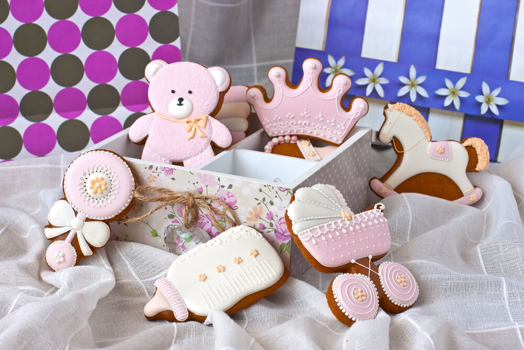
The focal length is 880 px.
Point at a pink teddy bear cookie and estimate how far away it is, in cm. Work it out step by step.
Position in the image: (182, 113)
Endpoints: (170, 162), (195, 63)
Span in pixels = √((195 - 170)² + (162 - 63)²) = 102 px
Real span ≈ 8.3 cm
Depth = focal length × real span / span in pixels = 880 × 8.3 / 102 = 71.6 cm
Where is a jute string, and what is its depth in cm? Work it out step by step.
Position in the image: (187, 203)
Endpoints: (134, 195), (237, 216)
Span in pixels = √((237 - 134)² + (216 - 195)²) = 105 px
Real span ≈ 7.9 cm
Depth = focal length × real span / span in pixels = 880 × 7.9 / 105 = 66.2 cm
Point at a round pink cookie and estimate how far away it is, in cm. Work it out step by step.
Position in the image: (99, 184)
Endpoints: (65, 173), (132, 196)
Span in pixels = √((132 - 65)² + (196 - 173)²) = 71 px
Real span ≈ 5.4 cm
Depth = focal length × real span / span in pixels = 880 × 5.4 / 71 = 66.9 cm
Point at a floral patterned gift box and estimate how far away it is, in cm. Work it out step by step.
Position in the image: (240, 190)
Endpoints: (112, 224), (366, 176)
Span in pixels = √((366 - 112)² + (224 - 176)²) = 258 px
Real span ≈ 19.9 cm
Depth = focal length × real span / span in pixels = 880 × 19.9 / 258 = 67.9 cm
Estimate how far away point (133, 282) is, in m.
0.650
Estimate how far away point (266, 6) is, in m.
0.950
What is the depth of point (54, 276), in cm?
64.4
